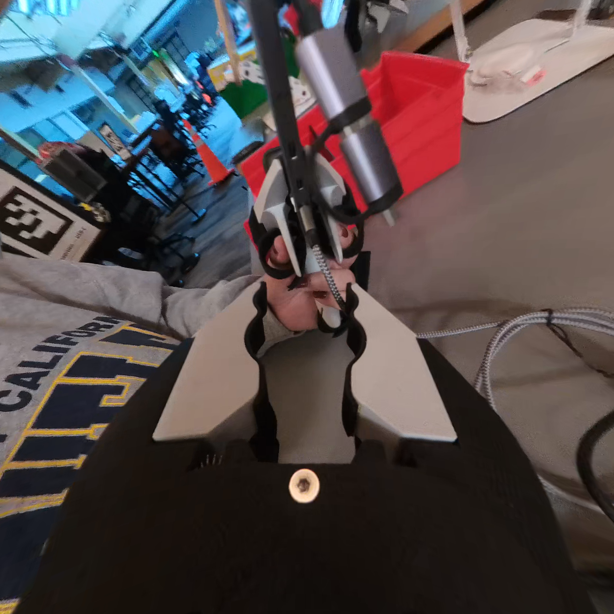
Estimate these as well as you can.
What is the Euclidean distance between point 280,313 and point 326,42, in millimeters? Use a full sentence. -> The estimated distance from point 326,42 to point 280,313 is 204 mm.
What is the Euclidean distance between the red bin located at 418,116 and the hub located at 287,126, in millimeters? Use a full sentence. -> The estimated distance from the hub located at 287,126 to the red bin located at 418,116 is 244 mm.
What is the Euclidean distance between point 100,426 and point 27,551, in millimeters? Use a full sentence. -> The estimated distance from point 27,551 to point 100,426 is 71 mm.
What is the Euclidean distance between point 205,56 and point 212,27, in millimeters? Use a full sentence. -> The estimated distance from point 212,27 to point 205,56 is 475 mm.
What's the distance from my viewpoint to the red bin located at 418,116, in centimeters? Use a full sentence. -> The red bin located at 418,116 sits 27.2 cm from the camera.
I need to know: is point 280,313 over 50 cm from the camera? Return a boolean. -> False
